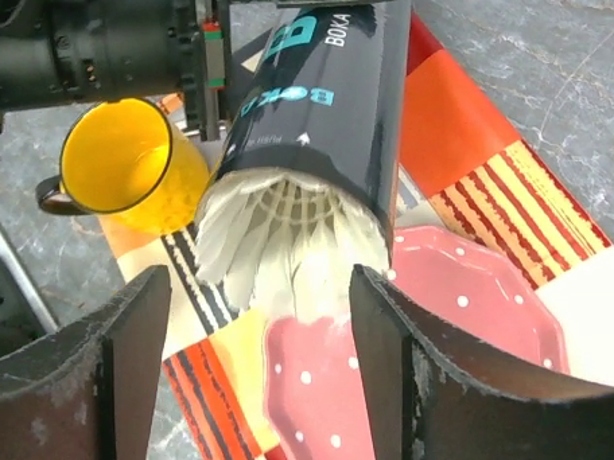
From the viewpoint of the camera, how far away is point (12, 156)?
47.6 centimetres

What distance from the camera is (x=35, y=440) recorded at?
0.062 meters

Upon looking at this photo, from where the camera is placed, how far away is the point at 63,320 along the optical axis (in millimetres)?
427

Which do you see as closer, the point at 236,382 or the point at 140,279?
the point at 140,279

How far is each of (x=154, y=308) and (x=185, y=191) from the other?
0.263 metres

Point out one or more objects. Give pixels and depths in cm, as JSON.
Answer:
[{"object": "white feathered shuttlecock", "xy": [291, 233], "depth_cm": 19.9}, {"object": "dark cylindrical tube", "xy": [330, 57], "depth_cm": 20.4}]

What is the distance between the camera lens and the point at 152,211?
1.198 ft

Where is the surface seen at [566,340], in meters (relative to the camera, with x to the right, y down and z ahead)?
(0.168, 0.072, 0.358)

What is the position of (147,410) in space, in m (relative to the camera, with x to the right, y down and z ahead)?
(-0.037, 0.042, 0.122)

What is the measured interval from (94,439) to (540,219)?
34.9cm

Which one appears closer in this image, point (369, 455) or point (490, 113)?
point (369, 455)

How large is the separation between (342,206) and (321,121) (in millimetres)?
31

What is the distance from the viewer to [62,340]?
0.091m

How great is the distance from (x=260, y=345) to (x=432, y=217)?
15.7 centimetres

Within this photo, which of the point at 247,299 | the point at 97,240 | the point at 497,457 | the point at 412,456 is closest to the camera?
the point at 497,457

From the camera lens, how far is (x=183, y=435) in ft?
1.271

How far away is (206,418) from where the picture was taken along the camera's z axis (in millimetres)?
376

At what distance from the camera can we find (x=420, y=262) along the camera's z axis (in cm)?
37.4
